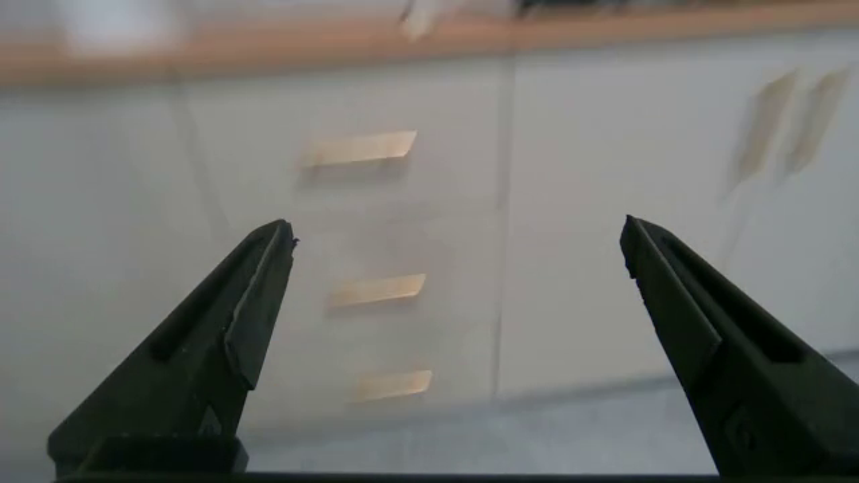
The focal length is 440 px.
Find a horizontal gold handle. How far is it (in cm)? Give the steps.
Location: (389, 387)
Endpoints: (357, 391), (430, 380)
Apparent size = sqrt((430 - 357)^2 + (391 - 380)^2) = 74 px
Actual size ≈ 13.9 cm
Distance from the camera = focal length * actual size / apparent size = 440 * 13.9 / 74 = 82.6 cm
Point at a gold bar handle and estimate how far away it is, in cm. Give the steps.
Location: (359, 293)
Endpoints: (331, 296), (422, 284)
Apparent size = sqrt((422 - 331)^2 + (296 - 284)^2) = 92 px
Actual size ≈ 14.4 cm
Distance from the camera = focal length * actual size / apparent size = 440 * 14.4 / 92 = 68.9 cm
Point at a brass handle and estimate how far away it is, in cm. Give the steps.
Location: (773, 98)
Endpoints: (741, 179), (782, 75)
Apparent size = sqrt((782 - 741)^2 + (179 - 75)^2) = 112 px
Actual size ≈ 14.8 cm
Distance from the camera = focal length * actual size / apparent size = 440 * 14.8 / 112 = 58.1 cm
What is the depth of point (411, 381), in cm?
82.5
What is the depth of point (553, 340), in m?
0.810
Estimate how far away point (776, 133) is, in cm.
62.1
